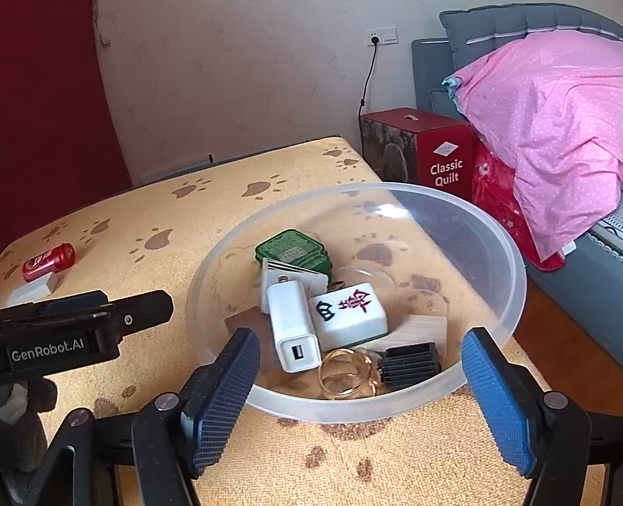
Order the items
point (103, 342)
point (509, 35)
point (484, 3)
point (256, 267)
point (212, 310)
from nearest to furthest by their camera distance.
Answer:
point (103, 342), point (212, 310), point (256, 267), point (509, 35), point (484, 3)

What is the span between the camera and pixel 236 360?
9.6 cm

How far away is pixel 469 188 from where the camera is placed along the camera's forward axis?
1.321 m

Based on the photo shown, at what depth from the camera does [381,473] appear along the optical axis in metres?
0.137

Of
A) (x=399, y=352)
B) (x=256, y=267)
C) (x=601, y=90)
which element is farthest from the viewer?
(x=601, y=90)

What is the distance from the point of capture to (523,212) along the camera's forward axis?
1.019 meters

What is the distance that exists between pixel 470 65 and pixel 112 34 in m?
1.723

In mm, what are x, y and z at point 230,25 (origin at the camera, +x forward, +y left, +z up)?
(1312, 420, 1043)

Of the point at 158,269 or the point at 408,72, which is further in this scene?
the point at 408,72

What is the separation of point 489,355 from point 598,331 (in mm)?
1100

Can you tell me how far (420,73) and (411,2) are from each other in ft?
1.323

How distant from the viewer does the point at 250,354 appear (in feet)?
0.348

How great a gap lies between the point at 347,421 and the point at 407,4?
1.860 m

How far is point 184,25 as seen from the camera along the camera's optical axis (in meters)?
1.267

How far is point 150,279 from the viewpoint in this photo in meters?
0.312

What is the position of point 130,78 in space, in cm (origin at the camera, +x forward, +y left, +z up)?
(133.6, 91.1, 81.9)

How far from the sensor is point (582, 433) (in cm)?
5.0

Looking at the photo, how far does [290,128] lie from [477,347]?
5.437 feet

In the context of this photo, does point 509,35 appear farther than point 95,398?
Yes

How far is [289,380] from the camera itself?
191 mm

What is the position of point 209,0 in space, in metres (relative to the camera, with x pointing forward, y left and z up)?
(1.225, 0.531, 1.155)

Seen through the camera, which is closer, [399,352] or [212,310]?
[399,352]
